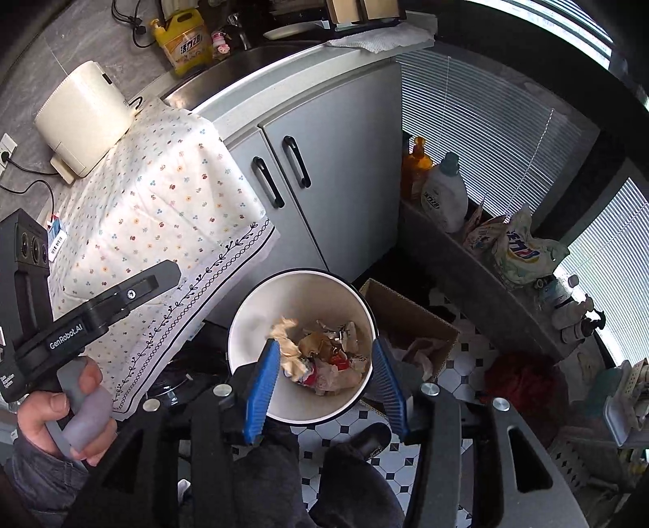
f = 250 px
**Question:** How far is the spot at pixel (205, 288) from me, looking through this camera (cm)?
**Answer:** 44.0 cm

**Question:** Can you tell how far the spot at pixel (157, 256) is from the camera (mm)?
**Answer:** 307 mm

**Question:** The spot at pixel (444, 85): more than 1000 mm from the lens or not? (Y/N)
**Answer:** N

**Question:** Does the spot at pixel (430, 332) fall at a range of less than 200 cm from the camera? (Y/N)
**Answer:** Y

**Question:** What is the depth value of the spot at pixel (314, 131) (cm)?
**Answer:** 37.6 cm

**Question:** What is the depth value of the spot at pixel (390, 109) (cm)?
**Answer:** 43.6 cm

